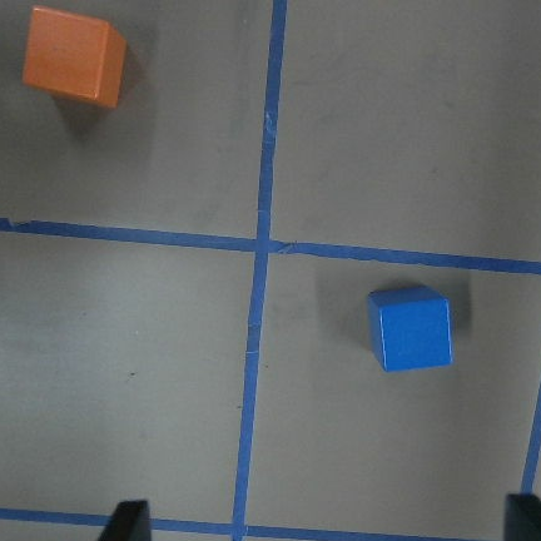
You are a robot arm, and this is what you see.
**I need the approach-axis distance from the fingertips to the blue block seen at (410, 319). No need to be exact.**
25 cm.

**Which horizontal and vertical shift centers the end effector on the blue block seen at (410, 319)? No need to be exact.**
Right: 8 cm, up: 2 cm.

